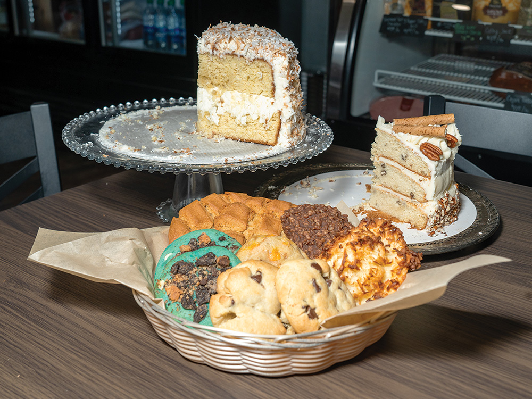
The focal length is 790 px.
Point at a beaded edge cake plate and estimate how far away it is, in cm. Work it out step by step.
Pixel: (106, 155)
Edge pixels: (61, 135), (323, 150)
Span in pixels = √((323 − 61)² + (150 − 135)²) = 262 px
Physical span ≈ 34.2 cm
Distance from the camera = focal length × physical span ÷ span in pixels = 790 × 34.2 ÷ 262 = 103.1 cm
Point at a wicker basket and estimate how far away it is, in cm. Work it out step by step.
Pixel: (263, 347)
Edge pixels: (158, 334), (375, 341)
Span in pixels = √((375 − 158)² + (341 − 334)²) = 217 px
Physical span ≈ 20.6 cm
Distance from the camera = focal length × physical span ÷ span in pixels = 790 × 20.6 ÷ 217 = 75.0 cm
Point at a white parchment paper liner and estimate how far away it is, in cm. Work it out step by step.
Pixel: (147, 249)
Edge pixels: (31, 249), (508, 260)
Span in pixels = √((508 − 31)² + (260 − 249)²) = 477 px
Physical span ≈ 48.9 cm
Distance from the camera = focal length × physical span ÷ span in pixels = 790 × 48.9 ÷ 477 = 81.0 cm
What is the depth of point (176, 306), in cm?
77.5
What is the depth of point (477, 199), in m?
1.09
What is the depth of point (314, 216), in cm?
87.0
